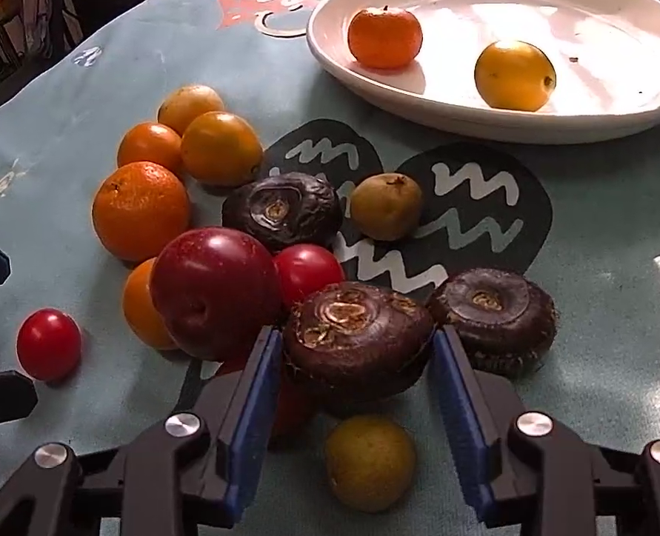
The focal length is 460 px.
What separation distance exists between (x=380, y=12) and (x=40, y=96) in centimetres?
33.6

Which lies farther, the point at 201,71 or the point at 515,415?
the point at 201,71

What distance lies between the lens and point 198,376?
0.521 ft

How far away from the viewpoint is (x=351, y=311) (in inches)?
4.93

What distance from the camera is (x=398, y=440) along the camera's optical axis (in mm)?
115

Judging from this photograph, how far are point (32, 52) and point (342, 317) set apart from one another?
82.90 inches

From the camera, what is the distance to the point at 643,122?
15.4cm

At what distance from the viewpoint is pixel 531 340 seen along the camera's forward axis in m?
0.12

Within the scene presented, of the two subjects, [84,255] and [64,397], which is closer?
[64,397]

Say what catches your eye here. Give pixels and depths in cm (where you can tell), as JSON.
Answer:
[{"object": "dark water chestnut", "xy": [358, 341]}, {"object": "tangerine", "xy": [385, 37], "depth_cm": 23.0}, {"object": "yellow fruit", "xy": [513, 75], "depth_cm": 18.0}, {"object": "white plate", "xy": [647, 95]}]

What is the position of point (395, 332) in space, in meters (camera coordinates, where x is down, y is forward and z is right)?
(0.017, 0.118, 0.017)

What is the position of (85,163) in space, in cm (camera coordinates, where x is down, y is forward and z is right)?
(-6.5, 26.7, -16.4)

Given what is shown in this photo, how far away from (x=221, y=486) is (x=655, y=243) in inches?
6.85

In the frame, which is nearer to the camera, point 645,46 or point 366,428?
point 366,428

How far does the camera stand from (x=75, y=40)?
1.68 meters

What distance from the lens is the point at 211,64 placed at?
0.31 meters

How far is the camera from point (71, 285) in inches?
7.91

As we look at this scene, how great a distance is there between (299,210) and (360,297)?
2.31 inches
